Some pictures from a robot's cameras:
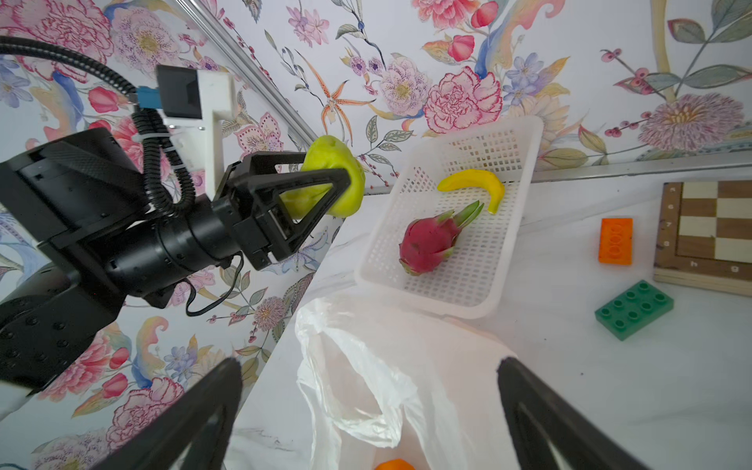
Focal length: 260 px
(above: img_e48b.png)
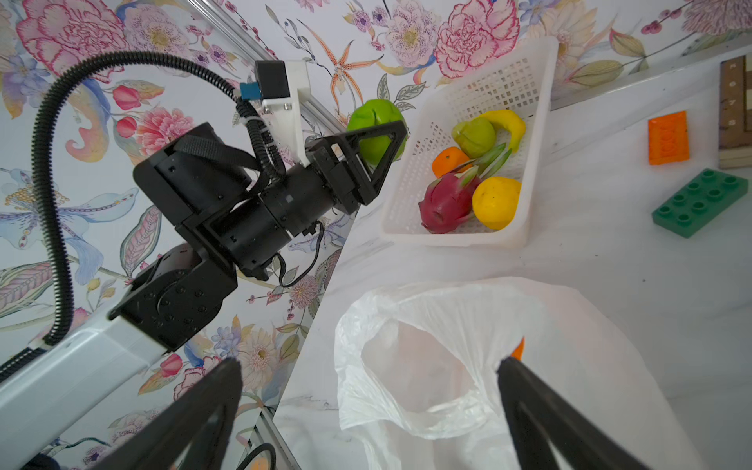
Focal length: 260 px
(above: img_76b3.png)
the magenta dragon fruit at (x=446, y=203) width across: 80 mm
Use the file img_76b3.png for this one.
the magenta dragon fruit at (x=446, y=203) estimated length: 120 mm
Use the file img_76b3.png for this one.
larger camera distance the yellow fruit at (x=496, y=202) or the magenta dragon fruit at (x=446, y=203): The magenta dragon fruit
